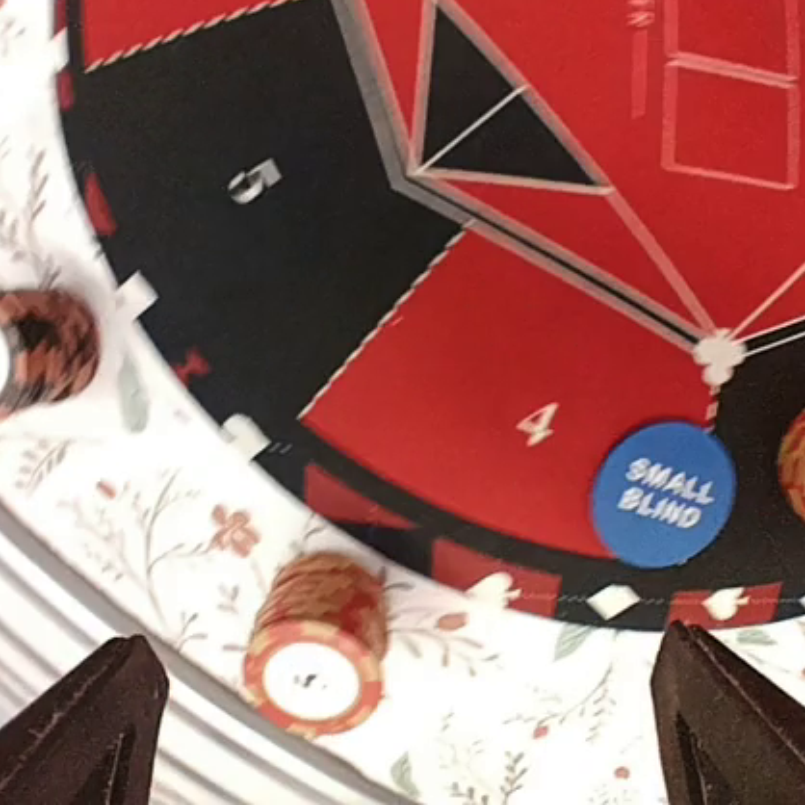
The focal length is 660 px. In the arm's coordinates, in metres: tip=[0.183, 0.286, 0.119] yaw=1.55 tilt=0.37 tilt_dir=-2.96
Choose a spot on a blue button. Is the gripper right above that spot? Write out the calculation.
Blue button: at (665, 488)
Going straight down, the gripper lands at: (428, 479)
Gap right in the picture ~ 0.075 m
Gap up in the picture ~ -0.004 m
Picture right, in the arm's axes = (cos(yaw), sin(yaw)) = (cos(1.55), sin(1.55)) = (0.021, 1.000)
Picture up, in the arm's axes = (-sin(yaw), cos(yaw)) = (-1.000, 0.021)
Move = gap right * picture right + gap up * picture up = 0.075 * (0.021, 1.000) + (-0.004) * (-1.000, 0.021) = (0.006, 0.075) m
Goal = tip + move = (0.183, 0.286) + (0.006, 0.075) = (0.189, 0.361) m
Distance to move = sqrt(0.006**2 + 0.075**2) = 0.075 m
Lined up (within 0.02 m)? 0.075 >= 0.02, so no
